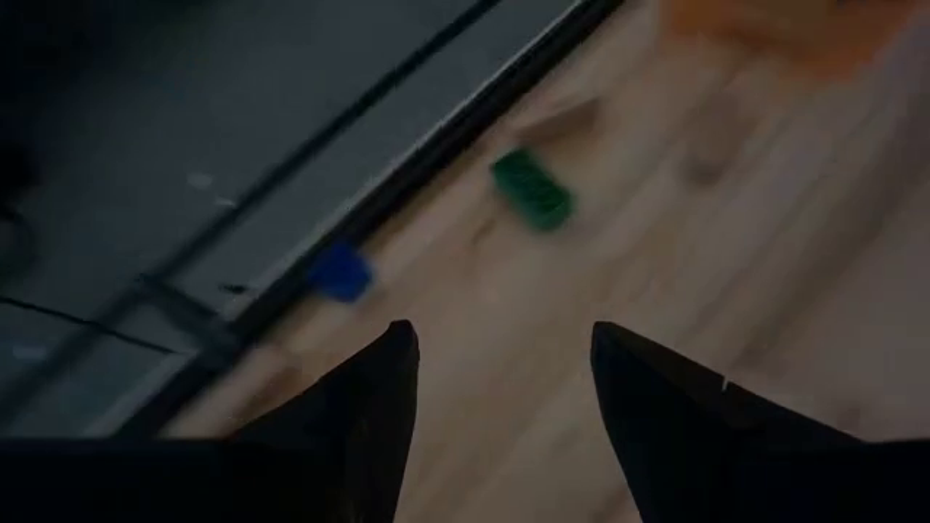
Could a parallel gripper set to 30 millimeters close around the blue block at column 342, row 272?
nope

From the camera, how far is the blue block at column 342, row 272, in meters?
0.33

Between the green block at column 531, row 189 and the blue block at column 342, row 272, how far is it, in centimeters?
15

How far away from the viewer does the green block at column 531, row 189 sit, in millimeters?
337

